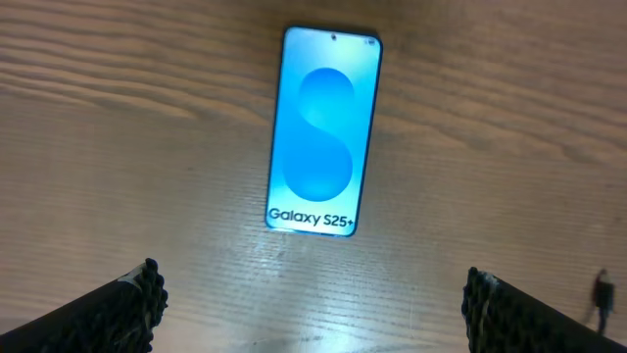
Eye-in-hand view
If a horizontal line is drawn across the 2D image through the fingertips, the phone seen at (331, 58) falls above it.
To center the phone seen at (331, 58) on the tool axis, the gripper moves 1.2 centimetres to the right and 4.7 centimetres up.
